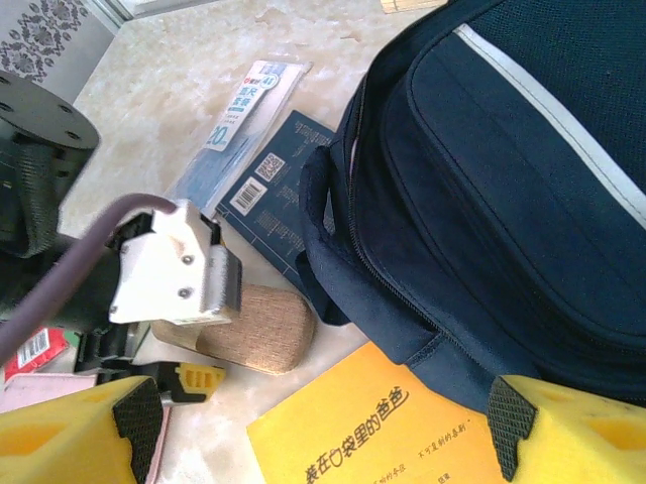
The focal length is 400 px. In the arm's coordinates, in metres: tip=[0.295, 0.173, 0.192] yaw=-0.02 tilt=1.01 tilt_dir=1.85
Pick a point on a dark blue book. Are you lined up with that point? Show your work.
Dark blue book: at (258, 206)
Where the gripper would land if lowered vertically: (447, 432)
Gap right in the picture ~ -0.142 m
Gap up in the picture ~ 0.194 m
Picture right, in the arm's axes = (cos(yaw), sin(yaw)) = (cos(-0.02), sin(-0.02)) = (1.000, -0.020)
Picture up, in the arm's axes = (-sin(yaw), cos(yaw)) = (0.020, 1.000)
Move = gap right * picture right + gap up * picture up = -0.142 * (1.000, -0.020) + 0.194 * (0.020, 1.000) = (-0.138, 0.197) m
Target = tip + move = (0.295, 0.173) + (-0.138, 0.197) = (0.157, 0.370) m
Length of the move = sqrt((-0.138)**2 + 0.197**2) = 0.241 m
Lined up (within 0.02 m)? 0.241 >= 0.02, so no
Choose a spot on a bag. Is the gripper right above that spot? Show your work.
Bag: at (480, 173)
Where the gripper would land if lowered vertically: (447, 432)
Gap right in the picture ~ 0.048 m
Gap up in the picture ~ 0.122 m
Picture right, in the arm's axes = (cos(yaw), sin(yaw)) = (cos(-0.02), sin(-0.02)) = (1.000, -0.020)
Picture up, in the arm's axes = (-sin(yaw), cos(yaw)) = (0.020, 1.000)
Move = gap right * picture right + gap up * picture up = 0.048 * (1.000, -0.020) + 0.122 * (0.020, 1.000) = (0.050, 0.121) m
Target = tip + move = (0.295, 0.173) + (0.050, 0.121) = (0.345, 0.294) m
Length of the move = sqrt(0.050**2 + 0.121**2) = 0.131 m
Lined up (within 0.02 m)? 0.131 >= 0.02, so no
